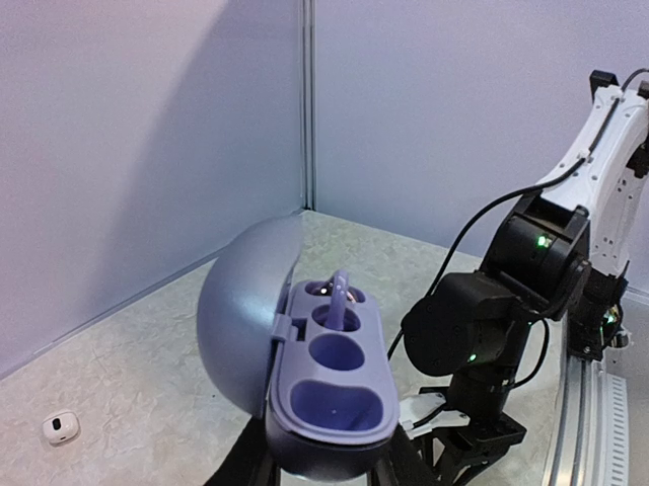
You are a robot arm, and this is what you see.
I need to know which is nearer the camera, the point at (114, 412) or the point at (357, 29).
The point at (114, 412), by the look of it.
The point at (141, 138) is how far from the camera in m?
Around 0.556 meters.
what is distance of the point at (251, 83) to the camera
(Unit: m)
I'd estimate 0.743 meters.
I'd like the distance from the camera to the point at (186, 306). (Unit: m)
The point at (186, 306) sits about 0.586 meters away.
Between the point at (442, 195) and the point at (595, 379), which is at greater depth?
The point at (442, 195) is more distant.
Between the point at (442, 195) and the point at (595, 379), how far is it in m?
I get 0.545 meters.
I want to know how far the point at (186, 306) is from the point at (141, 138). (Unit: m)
Close to 0.319 meters.
